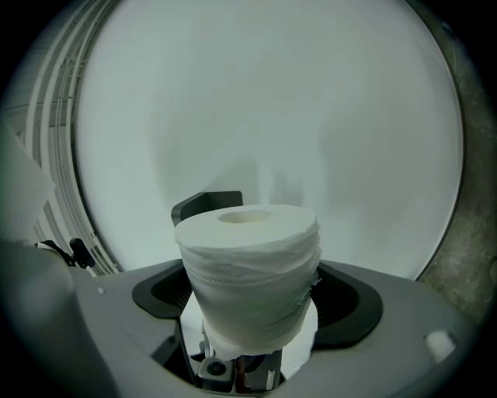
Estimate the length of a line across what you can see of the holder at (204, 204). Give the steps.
Real size ≈ 12.5 cm
Edges: (171, 214), (240, 192)
Apparent size = √((240 - 171)² + (214 - 192)²) = 72 px
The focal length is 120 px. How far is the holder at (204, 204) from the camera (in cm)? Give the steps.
Depth = focal length × real size / apparent size = 120 × 12.5 / 72 = 20.8 cm
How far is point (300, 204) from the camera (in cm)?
21.4
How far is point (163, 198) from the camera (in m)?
0.250
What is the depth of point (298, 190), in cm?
20.3
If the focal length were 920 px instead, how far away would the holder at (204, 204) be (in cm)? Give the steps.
Depth = focal length × real size / apparent size = 920 × 12.5 / 72 = 159.7 cm
